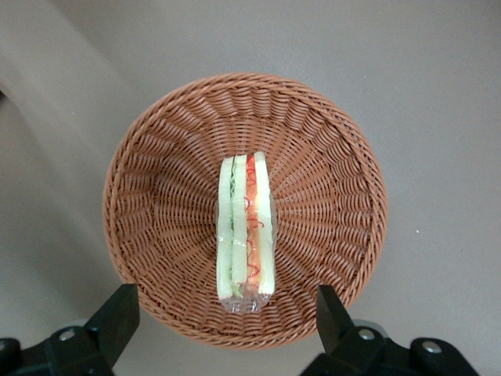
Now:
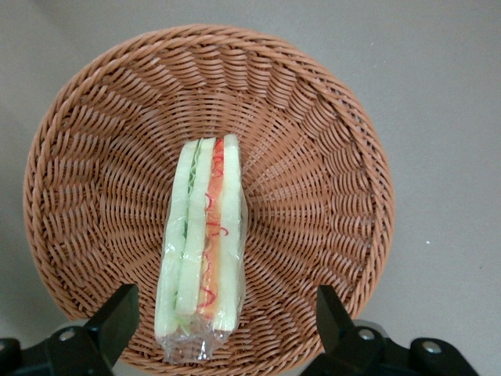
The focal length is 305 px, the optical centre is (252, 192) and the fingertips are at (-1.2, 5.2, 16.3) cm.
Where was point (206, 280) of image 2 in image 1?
[251, 259]
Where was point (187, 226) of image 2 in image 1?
[233, 222]
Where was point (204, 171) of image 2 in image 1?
[241, 181]
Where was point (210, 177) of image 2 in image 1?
[246, 185]
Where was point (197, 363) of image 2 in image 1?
[236, 333]
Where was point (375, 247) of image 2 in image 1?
[373, 234]
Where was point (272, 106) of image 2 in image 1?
[288, 128]
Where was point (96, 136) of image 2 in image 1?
[153, 156]
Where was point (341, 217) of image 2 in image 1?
[346, 213]
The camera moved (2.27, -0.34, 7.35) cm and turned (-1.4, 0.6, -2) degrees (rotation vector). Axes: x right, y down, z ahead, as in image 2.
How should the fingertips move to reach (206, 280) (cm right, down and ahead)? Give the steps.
Same point in image 1: (251, 259)
Lens distortion: small
Corrected for the turn = (251, 259) rotated by (1.4, -0.6, 2) degrees = (246, 251)
Shift in x = 246 - 206 = 40 px
Pixels from centre = 246 - 252 = -6 px
Depth = (focal length * move right - pixels from centre * move ahead) / shift = (305 * 2.27 - (-6) * 7.35) / 40 = (692.35 - (-44.1)) / 40 = 736.45 / 40 = 18.4 cm
Right of the camera = (x - centre x) * depth / focal length = (206 - 252) * 18.4 / 305 = -2.8 cm
Down from the camera = (y - centre y) * depth / focal length = (280 - 192) * 18.4 / 305 = 5.3 cm
From the fingertips = (right, down, depth) - fingertips = (-2.8, 5.3, 18.4) - (-1.2, 5.2, 16.3) = (-1.6, 0.1, 2.1) cm
Between the fingers? no
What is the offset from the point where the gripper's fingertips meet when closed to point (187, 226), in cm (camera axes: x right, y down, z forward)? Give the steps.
Same point in image 1: (233, 222)
Lens distortion: small
Corrected for the turn = (233, 222) rotated by (1.4, -0.6, 2) degrees = (229, 214)
Shift in x = 229 - 187 = 42 px
Pixels from centre = 229 - 252 = -23 px
Depth = (focal length * move right - pixels from centre * move ahead) / shift = (305 * 2.27 - (-23) * 7.35) / 42 = (692.35 - (-169.05)) / 42 = 861.4 / 42 = 20.5 cm
Right of the camera = (x - centre x) * depth / focal length = (187 - 252) * 20.5 / 305 = -4.4 cm
Down from the camera = (y - centre y) * depth / focal length = (226 - 192) * 20.5 / 305 = 2.3 cm
From the fingertips = (right, down, depth) - fingertips = (-4.4, 2.3, 20.5) - (-1.2, 5.2, 16.3) = (-3.2, -2.9, 4.2) cm
Between the fingers? no
